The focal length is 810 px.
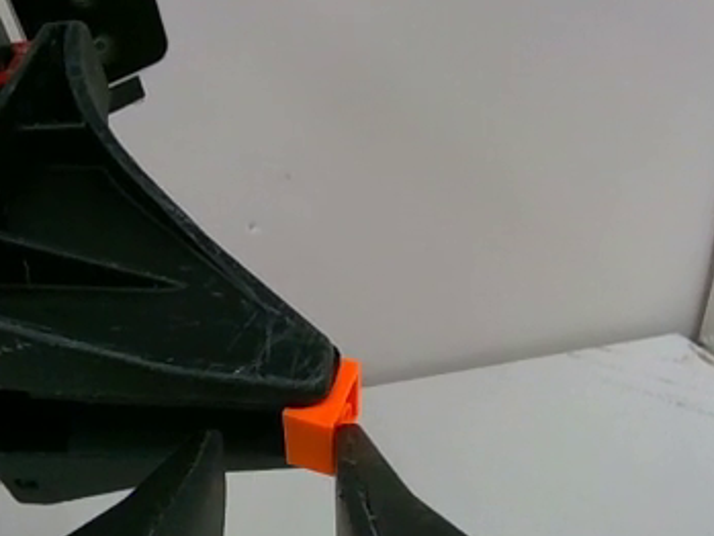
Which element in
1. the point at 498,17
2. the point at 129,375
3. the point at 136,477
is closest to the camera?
the point at 129,375

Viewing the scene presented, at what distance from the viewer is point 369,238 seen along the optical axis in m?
0.713

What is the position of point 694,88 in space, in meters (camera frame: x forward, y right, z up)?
(0.757, 0.301, 0.159)

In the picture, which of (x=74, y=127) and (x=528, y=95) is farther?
(x=528, y=95)

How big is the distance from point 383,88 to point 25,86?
50.6 cm

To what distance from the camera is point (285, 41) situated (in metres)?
0.633

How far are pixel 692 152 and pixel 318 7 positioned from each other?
384mm

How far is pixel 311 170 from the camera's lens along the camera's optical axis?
2.219 ft

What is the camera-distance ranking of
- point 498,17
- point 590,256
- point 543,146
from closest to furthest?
point 498,17
point 543,146
point 590,256

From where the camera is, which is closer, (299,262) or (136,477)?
(136,477)

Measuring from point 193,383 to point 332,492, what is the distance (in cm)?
48.6

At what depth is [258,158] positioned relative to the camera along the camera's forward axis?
0.659 m

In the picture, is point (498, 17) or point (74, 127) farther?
point (498, 17)

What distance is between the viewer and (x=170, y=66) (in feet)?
2.008

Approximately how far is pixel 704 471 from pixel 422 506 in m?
0.595

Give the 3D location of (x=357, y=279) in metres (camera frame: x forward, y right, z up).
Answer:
(0.724, -0.001, -0.011)

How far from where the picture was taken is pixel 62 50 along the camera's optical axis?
0.198 meters

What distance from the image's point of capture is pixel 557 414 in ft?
2.295

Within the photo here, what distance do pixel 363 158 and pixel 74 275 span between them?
1.775 feet

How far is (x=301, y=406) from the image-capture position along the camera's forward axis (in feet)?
0.471

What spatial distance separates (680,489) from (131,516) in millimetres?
587

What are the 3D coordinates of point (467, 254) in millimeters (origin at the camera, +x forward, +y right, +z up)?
(749, 99, 11)

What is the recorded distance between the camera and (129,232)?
0.549ft
